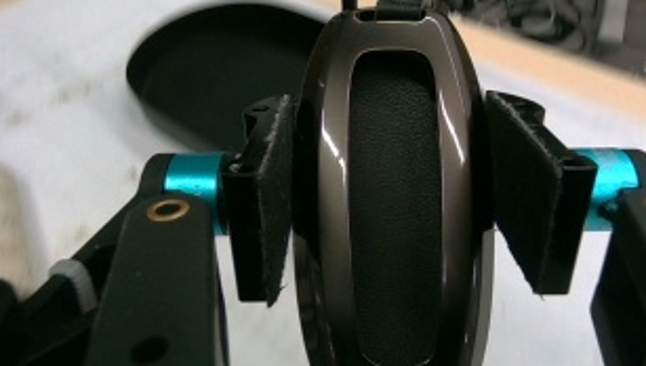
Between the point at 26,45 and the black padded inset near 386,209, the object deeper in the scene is the point at 26,45.
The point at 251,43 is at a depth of 40.8 centimetres.
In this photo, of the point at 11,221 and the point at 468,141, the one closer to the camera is the point at 468,141.
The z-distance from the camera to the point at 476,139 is 9.5 centimetres.
